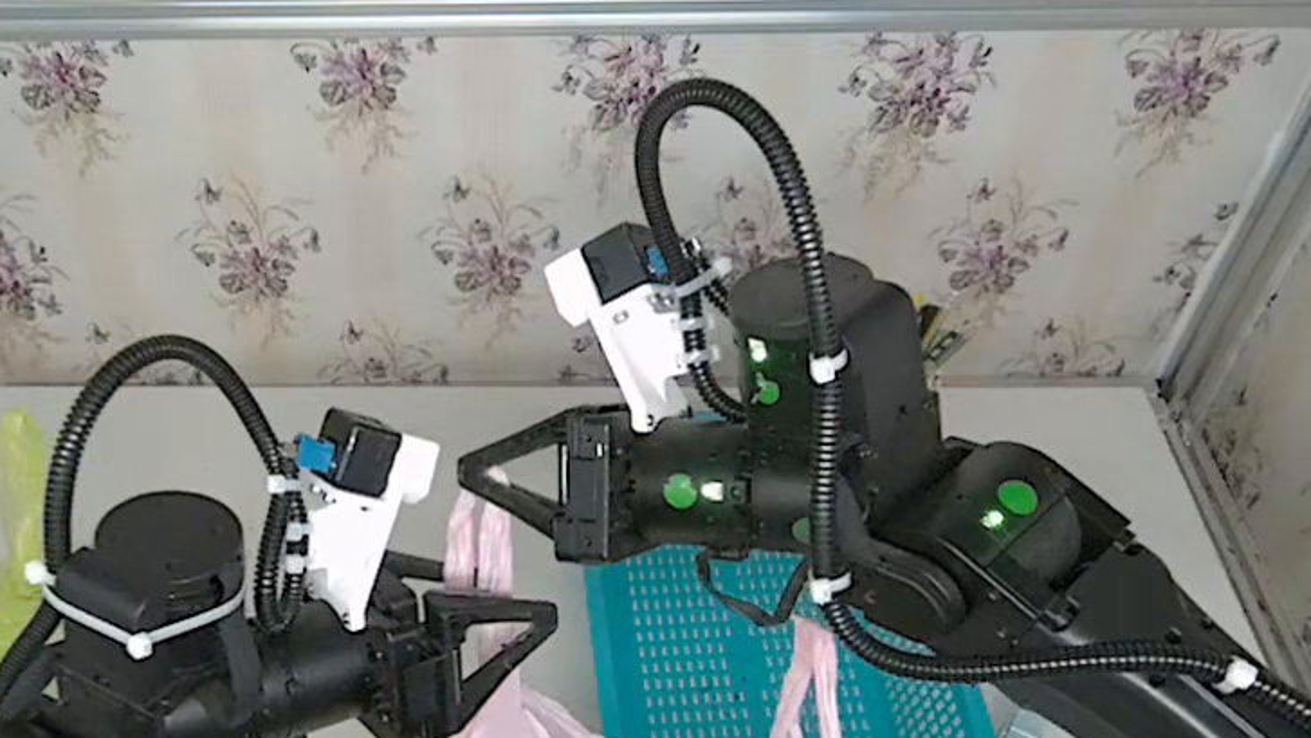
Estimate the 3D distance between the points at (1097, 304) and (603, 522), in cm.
83.6
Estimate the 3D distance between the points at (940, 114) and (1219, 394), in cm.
40.9
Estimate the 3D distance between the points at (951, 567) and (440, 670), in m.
0.224
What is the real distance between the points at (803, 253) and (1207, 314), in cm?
90.1
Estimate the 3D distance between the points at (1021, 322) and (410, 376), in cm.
57.1
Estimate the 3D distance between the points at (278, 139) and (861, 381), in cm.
71.5
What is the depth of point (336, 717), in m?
0.587
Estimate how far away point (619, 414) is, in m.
0.578
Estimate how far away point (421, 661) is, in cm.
56.8
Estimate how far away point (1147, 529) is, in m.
1.130
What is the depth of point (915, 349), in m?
0.501
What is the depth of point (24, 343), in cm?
121.6
